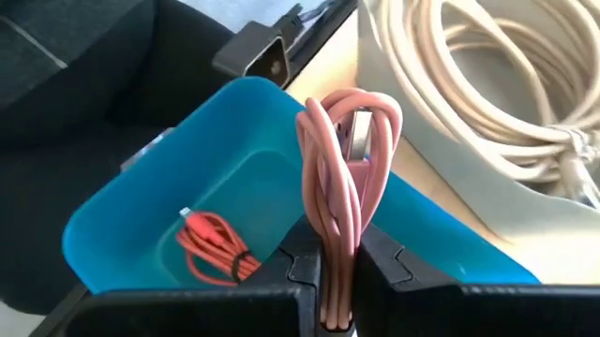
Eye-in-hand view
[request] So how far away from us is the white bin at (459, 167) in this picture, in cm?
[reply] About 18.6 centimeters.
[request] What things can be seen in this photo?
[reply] There are several coiled cables, a blue bin, a white bin, a small dark boxy device and the black gripper.
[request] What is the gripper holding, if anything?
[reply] It is holding a bundled pink cable between its black jaws.
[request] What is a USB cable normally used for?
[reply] It is normally used for charging devices or transferring data between them.
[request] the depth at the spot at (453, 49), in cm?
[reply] About 23.6 centimeters.
